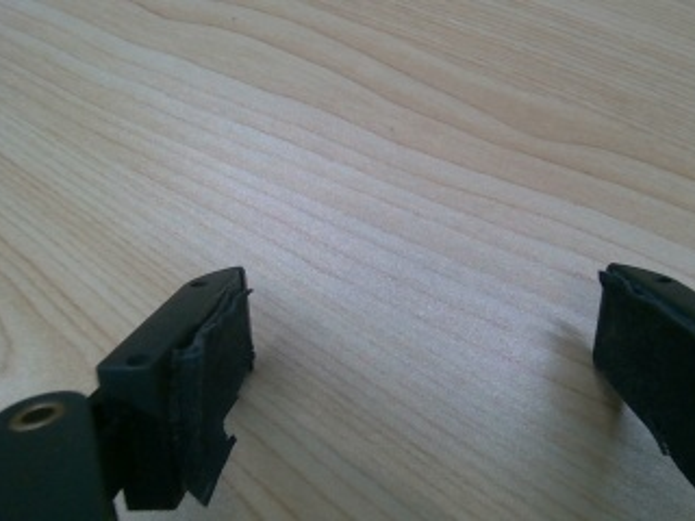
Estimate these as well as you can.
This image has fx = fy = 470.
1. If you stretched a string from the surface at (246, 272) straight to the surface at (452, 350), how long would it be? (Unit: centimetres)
5.4 cm
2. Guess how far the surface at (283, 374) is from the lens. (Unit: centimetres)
10.7 cm.
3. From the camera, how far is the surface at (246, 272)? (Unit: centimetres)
The depth is 12.0 cm.
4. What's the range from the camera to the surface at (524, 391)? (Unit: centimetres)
Its depth is about 10.1 cm.
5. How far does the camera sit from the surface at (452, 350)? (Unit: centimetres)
10.7 cm from the camera.
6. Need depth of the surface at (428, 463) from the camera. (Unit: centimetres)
9.6 cm from the camera.
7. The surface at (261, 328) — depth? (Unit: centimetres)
The depth is 11.3 cm.
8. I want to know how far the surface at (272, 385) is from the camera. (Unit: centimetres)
It's roughly 10.6 cm from the lens.
